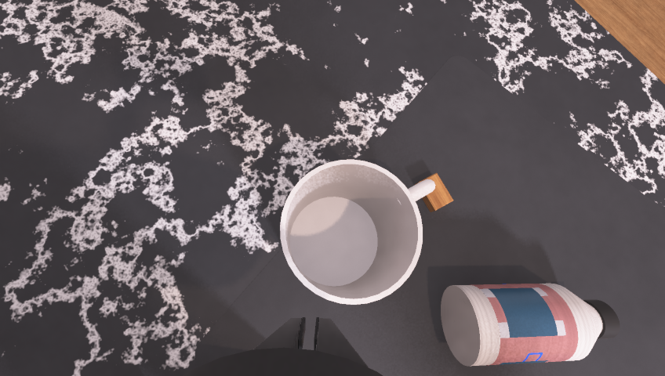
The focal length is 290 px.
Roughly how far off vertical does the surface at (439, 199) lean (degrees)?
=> 90
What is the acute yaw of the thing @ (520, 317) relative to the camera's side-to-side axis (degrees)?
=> 1
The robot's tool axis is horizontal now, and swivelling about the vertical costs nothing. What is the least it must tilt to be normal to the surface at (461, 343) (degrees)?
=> 0
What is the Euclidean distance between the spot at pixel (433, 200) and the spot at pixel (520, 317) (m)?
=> 0.111
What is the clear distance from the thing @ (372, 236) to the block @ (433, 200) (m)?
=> 0.029
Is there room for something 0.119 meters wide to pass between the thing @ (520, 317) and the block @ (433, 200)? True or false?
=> False
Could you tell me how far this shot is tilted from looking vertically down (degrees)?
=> 16
